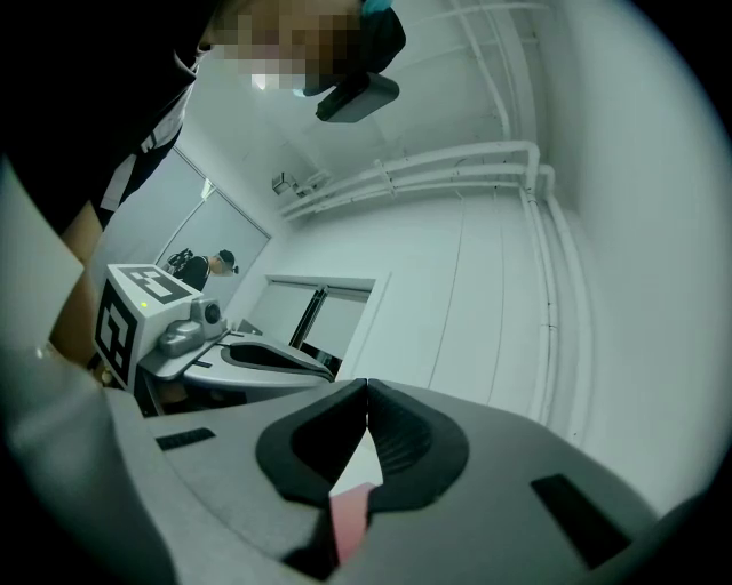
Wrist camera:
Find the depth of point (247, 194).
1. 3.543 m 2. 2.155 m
2
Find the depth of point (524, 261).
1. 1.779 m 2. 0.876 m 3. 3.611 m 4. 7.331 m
2
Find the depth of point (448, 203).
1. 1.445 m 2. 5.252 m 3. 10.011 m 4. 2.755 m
1
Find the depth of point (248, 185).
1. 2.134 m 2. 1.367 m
1
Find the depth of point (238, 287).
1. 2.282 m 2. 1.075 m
1
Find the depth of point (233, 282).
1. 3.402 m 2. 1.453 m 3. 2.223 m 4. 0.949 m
3
